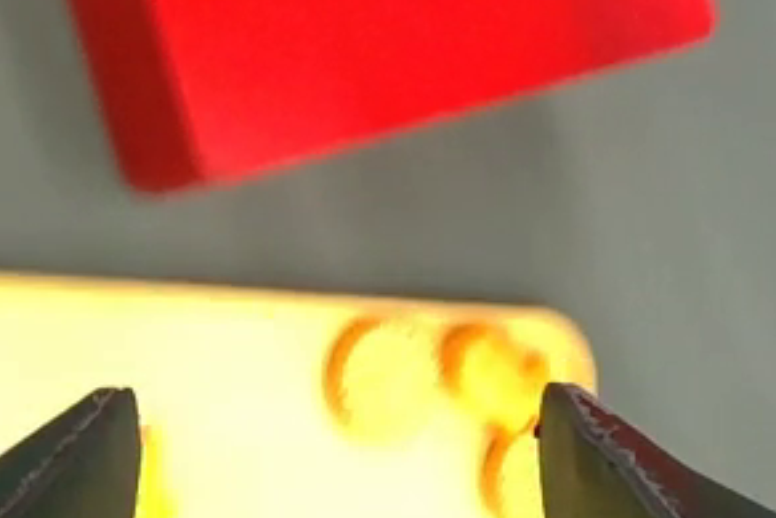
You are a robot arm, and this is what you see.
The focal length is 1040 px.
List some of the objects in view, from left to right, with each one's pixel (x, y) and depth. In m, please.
- yellow round object: [381, 375], 0.406 m
- yellow round object: [498, 378], 0.430 m

